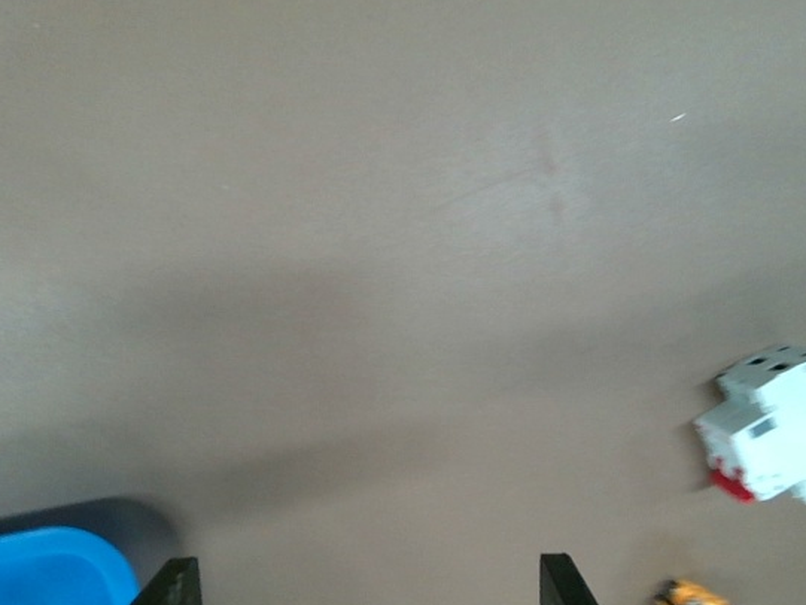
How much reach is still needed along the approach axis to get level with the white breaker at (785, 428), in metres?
0.139 metres

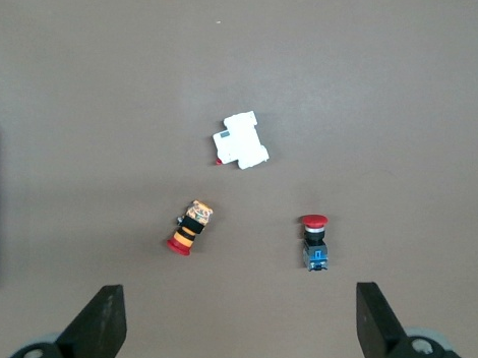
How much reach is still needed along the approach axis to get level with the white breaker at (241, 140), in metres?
0.406 metres

